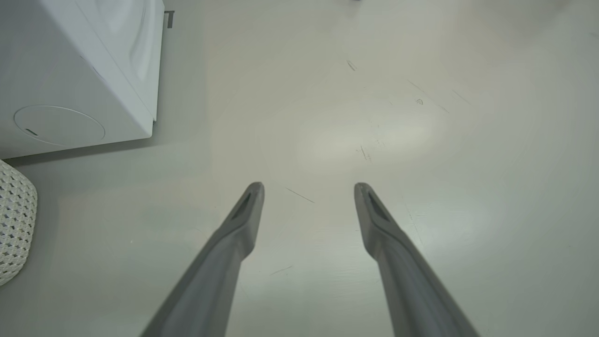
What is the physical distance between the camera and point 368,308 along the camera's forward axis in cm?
36.2

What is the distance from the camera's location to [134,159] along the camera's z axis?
15.81 inches

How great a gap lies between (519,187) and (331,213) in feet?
1.402

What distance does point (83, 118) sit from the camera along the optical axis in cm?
32.8

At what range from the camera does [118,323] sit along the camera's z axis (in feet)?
1.002

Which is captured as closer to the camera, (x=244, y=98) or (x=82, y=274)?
(x=82, y=274)

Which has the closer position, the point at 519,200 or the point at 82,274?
the point at 82,274

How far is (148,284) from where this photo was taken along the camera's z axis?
0.330m

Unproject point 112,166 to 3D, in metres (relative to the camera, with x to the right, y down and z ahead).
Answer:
(-0.324, -0.031, 0.390)

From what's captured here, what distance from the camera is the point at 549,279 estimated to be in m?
0.399

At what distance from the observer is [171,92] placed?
0.470 meters

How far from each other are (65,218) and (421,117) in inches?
28.55

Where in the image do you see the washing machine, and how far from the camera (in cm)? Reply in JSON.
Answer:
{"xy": [70, 84], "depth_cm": 27.6}

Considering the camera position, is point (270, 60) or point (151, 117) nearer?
point (151, 117)

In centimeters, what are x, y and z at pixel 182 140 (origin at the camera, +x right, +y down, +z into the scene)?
(-22.0, -8.4, 43.0)

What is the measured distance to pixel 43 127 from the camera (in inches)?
12.53

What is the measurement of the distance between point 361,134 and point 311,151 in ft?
0.410

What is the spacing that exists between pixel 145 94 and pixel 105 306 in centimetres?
34.6
